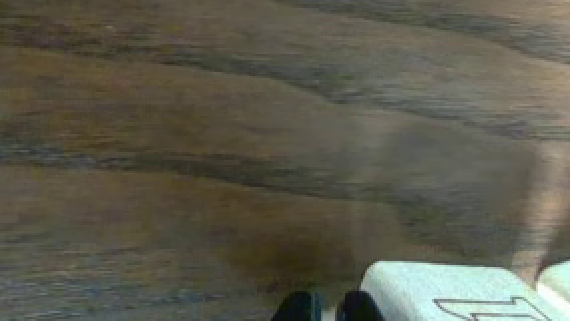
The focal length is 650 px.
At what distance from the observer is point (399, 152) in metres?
0.099

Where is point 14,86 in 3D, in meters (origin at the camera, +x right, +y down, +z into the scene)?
(-0.032, -0.009, 0.078)

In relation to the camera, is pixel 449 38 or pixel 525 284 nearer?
pixel 449 38

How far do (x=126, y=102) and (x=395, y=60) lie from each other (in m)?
0.038

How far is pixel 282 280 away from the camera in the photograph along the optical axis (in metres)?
0.100

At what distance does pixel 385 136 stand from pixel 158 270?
0.038 m

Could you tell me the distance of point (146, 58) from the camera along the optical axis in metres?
0.082

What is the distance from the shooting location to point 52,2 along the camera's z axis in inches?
3.00

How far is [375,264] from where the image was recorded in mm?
104

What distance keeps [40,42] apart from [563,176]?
87mm

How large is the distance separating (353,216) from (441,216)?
1.6cm

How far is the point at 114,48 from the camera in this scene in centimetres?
8.0

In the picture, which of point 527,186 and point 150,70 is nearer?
point 150,70

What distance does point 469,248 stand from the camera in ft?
0.361

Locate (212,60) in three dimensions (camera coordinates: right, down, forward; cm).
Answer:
(-0.9, -1.3, 8.5)

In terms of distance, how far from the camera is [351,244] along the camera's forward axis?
0.102 metres

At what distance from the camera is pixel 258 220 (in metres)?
0.095

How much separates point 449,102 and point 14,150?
0.061m

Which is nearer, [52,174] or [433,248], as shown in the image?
[52,174]

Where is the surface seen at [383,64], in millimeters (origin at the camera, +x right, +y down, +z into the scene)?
(14, -14, 93)
